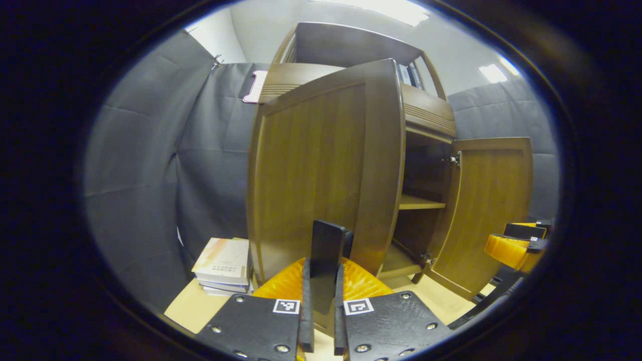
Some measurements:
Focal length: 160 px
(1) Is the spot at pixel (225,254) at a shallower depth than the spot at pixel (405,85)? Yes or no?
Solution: no
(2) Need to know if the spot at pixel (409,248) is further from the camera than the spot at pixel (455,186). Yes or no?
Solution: yes
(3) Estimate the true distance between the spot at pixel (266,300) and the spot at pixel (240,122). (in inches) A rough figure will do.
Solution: 40in
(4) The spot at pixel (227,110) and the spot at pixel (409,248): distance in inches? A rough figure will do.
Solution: 52in
